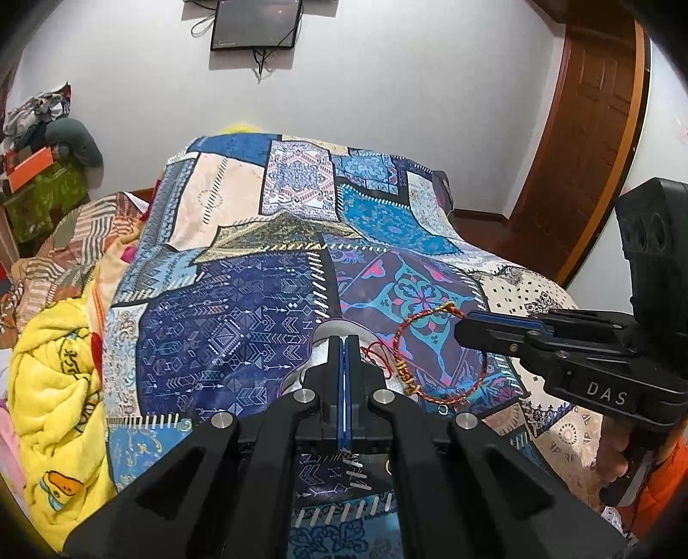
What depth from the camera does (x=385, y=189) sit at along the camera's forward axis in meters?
0.675

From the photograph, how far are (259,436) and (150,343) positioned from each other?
0.212 meters

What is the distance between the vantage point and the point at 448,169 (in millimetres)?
1594

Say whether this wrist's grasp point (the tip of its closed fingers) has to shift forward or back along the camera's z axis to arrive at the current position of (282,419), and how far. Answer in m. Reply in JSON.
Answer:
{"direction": "back", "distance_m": 0.062}

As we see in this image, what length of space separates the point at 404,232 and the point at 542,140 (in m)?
1.896

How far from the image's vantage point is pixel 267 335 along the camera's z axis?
0.217 meters

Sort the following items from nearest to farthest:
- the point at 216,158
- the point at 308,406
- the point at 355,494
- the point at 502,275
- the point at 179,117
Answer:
the point at 308,406, the point at 355,494, the point at 502,275, the point at 216,158, the point at 179,117

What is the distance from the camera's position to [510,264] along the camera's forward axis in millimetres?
409

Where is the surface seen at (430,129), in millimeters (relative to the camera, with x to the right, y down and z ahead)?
(516, -894, 1366)

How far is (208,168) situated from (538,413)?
698mm

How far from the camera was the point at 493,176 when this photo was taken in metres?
1.715

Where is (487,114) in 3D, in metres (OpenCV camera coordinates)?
(0.950, -1.091, 1.334)

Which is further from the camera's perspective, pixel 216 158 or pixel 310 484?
pixel 216 158

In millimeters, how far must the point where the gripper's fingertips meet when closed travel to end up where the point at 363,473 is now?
104

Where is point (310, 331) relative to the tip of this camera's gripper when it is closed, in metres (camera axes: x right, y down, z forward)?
(-0.032, 0.015, 0.107)

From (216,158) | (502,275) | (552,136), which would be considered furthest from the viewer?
(552,136)

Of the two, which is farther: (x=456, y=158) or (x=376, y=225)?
(x=456, y=158)

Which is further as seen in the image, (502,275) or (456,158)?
(456,158)

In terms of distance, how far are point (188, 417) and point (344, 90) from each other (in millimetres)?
1437

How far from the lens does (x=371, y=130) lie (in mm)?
1305

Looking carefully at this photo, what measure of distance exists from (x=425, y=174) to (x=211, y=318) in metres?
0.753

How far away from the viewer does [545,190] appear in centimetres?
151.0

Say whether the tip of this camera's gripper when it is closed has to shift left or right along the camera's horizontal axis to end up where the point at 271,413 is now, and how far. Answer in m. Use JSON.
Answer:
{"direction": "left", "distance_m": 0.022}

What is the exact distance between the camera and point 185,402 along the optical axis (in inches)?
6.61

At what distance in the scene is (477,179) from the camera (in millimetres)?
1707

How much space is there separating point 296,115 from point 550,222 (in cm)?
186.7

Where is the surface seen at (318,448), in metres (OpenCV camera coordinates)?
(-0.008, 0.051, 0.066)
